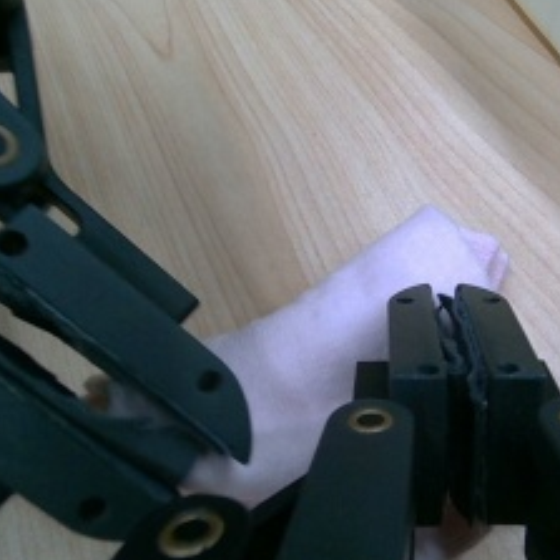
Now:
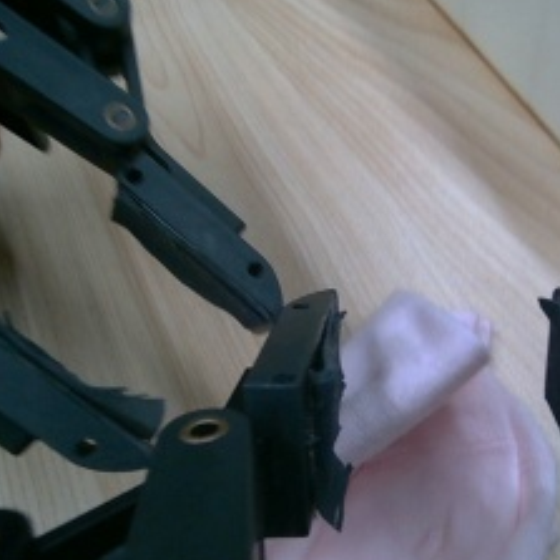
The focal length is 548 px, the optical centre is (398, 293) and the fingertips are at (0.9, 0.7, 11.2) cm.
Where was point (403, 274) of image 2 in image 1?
[393, 210]
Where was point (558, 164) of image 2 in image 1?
out of view
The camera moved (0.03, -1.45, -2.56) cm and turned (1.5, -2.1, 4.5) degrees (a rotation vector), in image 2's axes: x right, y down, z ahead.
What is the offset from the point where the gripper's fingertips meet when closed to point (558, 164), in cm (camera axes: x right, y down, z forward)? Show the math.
Match in image 1: out of view, so can't triangulate
Estimated depth ≈ 20.8 cm
Right of the camera = (x - centre x) * depth / focal length = (558 - 398) * 20.8 / 548 = 6.1 cm
Down from the camera = (y - centre y) * depth / focal length = (164 - 293) * 20.8 / 548 = -4.9 cm
From the fingertips = (right, down, depth) - fingertips = (6.1, -4.9, 20.8) - (0.9, 0.7, 11.2) = (5.2, -5.6, 9.6) cm
Would closing now pinch that exact spot? no
